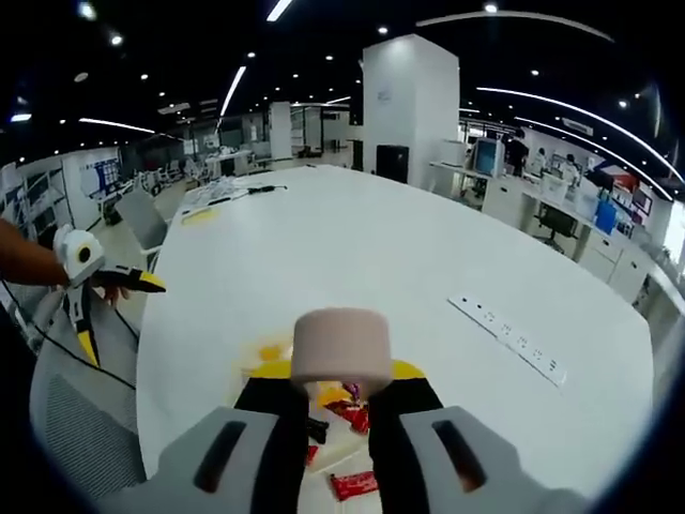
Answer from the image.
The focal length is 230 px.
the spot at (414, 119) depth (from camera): 228 cm
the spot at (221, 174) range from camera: 480 cm
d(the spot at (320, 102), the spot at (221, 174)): 361 cm
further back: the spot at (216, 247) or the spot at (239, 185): The spot at (239, 185)
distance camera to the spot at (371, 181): 124 cm
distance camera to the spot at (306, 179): 131 cm
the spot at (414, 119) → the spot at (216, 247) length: 271 cm
